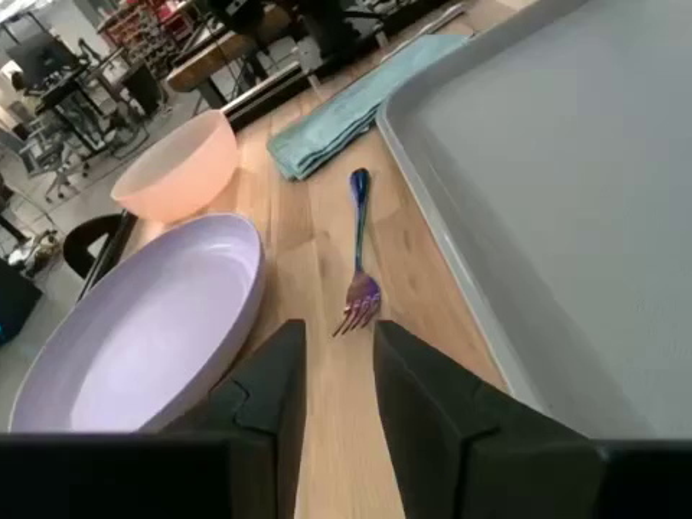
Centering the tool tip on the lavender plate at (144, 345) calls for a sideways translation of 149 mm left.
Measured against the claw, the handle lies right.
The lavender plate sits 404 mm from the camera.
Looking down the gripper's axis, the fingertips are behind the handle by 312 mm.
On the wrist cam picture, the lavender plate is away from where the fingers aim, vertically, by 149 mm down.
